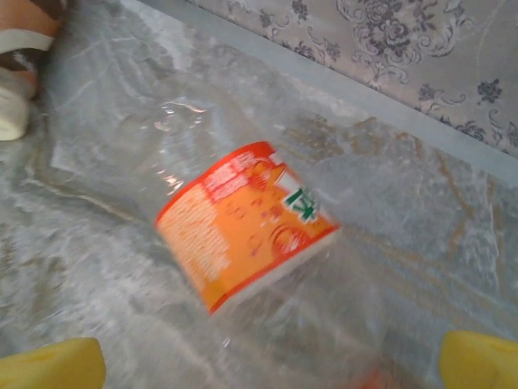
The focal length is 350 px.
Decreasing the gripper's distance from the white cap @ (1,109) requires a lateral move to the left.
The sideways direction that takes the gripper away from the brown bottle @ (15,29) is right.
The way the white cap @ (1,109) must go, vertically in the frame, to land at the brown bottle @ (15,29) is up.
